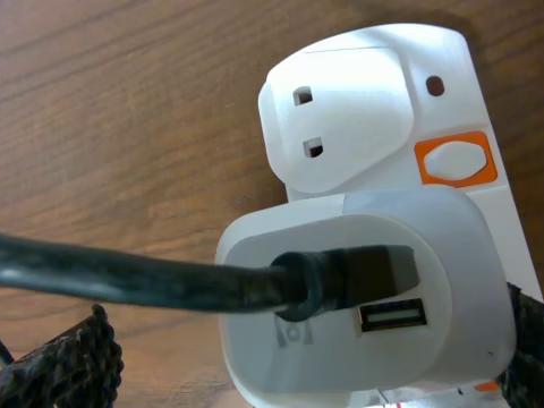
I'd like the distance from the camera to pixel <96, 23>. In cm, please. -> 21 centimetres
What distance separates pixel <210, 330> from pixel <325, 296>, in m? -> 0.13 metres
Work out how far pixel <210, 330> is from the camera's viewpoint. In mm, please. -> 159 millimetres
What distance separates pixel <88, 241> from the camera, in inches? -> 8 inches
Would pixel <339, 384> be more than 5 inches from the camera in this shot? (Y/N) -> N
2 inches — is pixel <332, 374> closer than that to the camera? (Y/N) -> N
